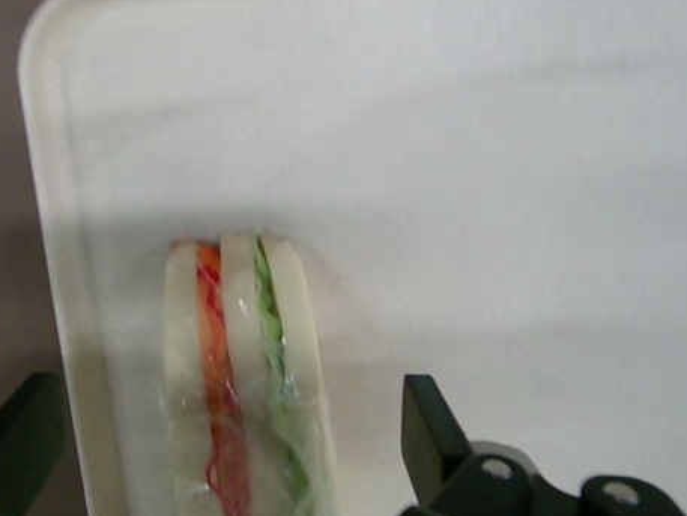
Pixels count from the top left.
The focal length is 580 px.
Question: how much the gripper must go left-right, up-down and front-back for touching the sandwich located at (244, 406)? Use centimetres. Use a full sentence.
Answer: Expressed in the hand's own frame, the displacement to the sandwich located at (244, 406) is 0.1 cm right, 1.6 cm down and 1.6 cm forward.

